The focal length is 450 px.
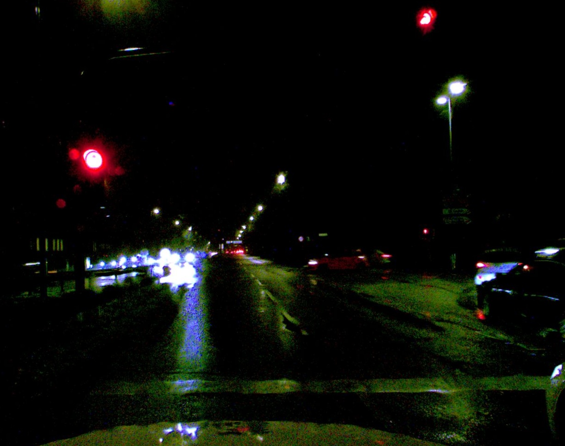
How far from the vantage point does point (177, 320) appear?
391 inches

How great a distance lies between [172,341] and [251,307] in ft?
15.8

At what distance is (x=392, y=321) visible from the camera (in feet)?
32.4

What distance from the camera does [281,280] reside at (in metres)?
21.6

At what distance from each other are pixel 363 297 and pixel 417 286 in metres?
4.65

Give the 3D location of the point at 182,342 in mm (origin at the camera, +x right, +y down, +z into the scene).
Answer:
(-1723, 2038, 7482)

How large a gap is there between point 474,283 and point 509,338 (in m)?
8.67

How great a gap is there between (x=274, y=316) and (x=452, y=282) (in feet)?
39.1

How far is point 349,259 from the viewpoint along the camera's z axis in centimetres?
2832

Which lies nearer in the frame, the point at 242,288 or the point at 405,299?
the point at 405,299

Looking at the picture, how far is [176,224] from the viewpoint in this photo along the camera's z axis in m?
41.3

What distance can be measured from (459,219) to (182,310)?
66.4 feet

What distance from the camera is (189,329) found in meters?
8.82

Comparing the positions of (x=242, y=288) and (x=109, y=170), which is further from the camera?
(x=242, y=288)

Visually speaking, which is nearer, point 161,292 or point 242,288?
point 161,292

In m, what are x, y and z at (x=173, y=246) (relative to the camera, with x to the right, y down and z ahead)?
(-10.25, 2.22, 41.10)

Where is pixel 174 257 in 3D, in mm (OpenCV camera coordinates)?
(-12055, 3801, 48897)

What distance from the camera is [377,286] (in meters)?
18.3

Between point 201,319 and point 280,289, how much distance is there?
25.4ft

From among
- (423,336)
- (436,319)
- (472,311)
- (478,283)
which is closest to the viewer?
(423,336)

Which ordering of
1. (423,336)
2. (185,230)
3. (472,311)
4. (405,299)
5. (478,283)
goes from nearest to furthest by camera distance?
(423,336) → (472,311) → (405,299) → (478,283) → (185,230)

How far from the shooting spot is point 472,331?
8.51 metres

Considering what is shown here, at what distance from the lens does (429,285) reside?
730 inches
